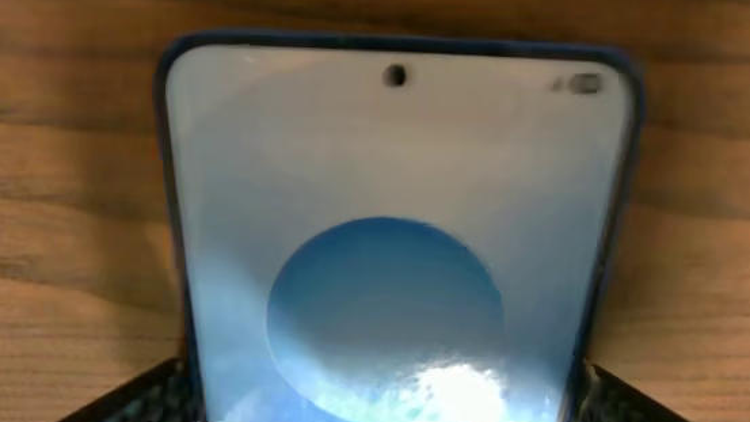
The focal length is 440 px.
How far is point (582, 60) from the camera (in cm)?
7.0
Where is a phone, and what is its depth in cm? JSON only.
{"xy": [399, 168], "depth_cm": 7.3}
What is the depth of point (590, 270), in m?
0.08
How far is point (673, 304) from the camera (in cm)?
8.8
